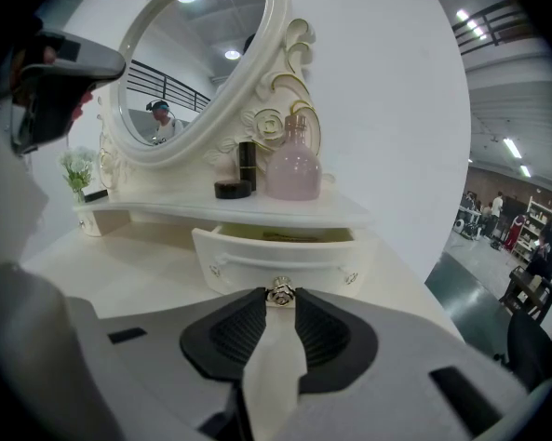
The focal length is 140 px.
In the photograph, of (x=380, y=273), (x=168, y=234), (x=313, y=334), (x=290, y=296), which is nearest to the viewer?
(x=313, y=334)

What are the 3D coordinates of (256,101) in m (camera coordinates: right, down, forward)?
(-0.033, -0.196, 0.191)

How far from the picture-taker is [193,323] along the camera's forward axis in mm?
55

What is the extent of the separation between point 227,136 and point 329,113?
0.18 meters

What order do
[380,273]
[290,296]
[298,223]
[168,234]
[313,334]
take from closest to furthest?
1. [313,334]
2. [290,296]
3. [298,223]
4. [380,273]
5. [168,234]

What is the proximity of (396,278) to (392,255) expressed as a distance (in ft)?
0.23

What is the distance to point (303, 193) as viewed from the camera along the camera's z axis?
17.0 cm

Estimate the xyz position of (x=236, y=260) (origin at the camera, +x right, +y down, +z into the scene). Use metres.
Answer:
(-0.036, 0.037, 0.123)

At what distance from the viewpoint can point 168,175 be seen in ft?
0.85

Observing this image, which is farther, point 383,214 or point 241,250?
point 383,214

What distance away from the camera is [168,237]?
24.8 cm

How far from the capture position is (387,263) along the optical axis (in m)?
0.19

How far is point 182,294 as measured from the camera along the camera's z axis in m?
0.14

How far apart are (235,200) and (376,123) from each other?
284 mm

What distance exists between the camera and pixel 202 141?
0.22m

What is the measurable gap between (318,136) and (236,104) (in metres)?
0.14

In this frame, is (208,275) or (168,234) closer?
(208,275)

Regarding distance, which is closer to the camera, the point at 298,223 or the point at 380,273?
the point at 298,223

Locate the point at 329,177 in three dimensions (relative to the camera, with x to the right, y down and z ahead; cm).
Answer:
(9.7, -7.8, 23.7)

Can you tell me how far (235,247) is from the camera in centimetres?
12.0

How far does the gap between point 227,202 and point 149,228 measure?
285 millimetres

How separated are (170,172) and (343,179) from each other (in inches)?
13.84

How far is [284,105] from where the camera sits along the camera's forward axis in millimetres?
192
